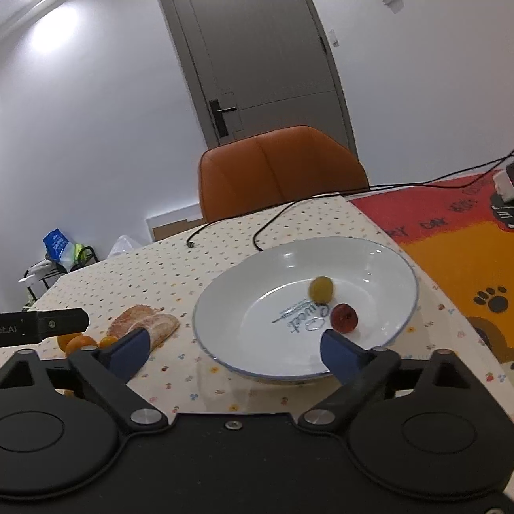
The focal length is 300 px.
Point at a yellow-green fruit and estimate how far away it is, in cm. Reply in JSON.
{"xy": [321, 287], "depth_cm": 27.9}
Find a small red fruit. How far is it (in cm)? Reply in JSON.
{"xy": [343, 317], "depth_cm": 23.2}
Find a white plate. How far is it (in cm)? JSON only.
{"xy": [225, 308], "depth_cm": 30.2}
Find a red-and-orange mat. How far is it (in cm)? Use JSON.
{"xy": [482, 257], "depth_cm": 26.3}
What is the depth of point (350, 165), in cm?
74.2
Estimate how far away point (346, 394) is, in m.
0.064
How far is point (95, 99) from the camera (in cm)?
152.5
